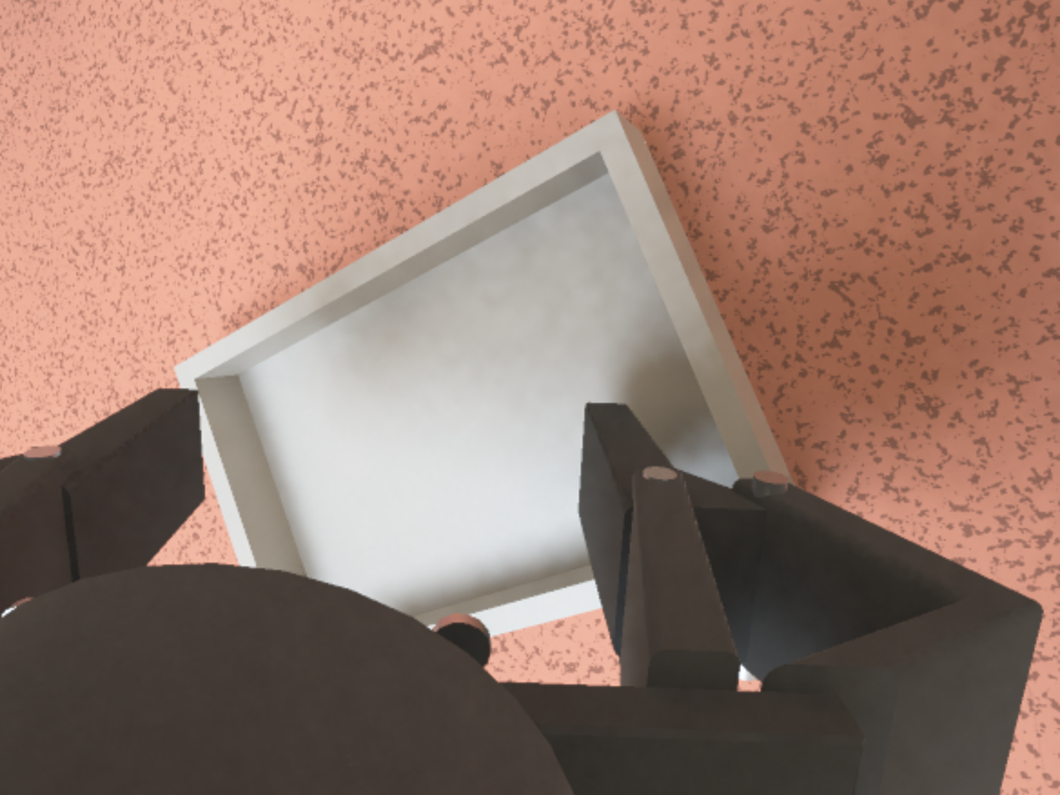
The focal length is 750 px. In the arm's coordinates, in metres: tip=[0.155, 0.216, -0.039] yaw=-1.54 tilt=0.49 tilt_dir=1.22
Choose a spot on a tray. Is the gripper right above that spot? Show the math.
Tray: at (476, 391)
Spot straight below the gripper: (460, 432)
Gap right in the picture ≈ 0.004 m
Gap up in the picture ≈ 0.010 m
Picture right, in the arm's axes = (cos(yaw), sin(yaw)) = (cos(-1.54), sin(-1.54)) = (0.031, -1.000)
Picture up, in the arm's axes = (-sin(yaw), cos(yaw)) = (1.000, 0.031)
Move = gap right × picture right + gap up × picture up = 0.004 × (0.031, -1.000) + 0.010 × (1.000, 0.031) = (0.010, -0.004) m
New position = tip + move = (0.155, 0.216) + (0.010, -0.004) = (0.165, 0.212) m
Length of the move = √(0.010² + (-0.004)²) = 0.011 m
Lined up (within 0.02 m)? 0.011 < 0.02, so yes
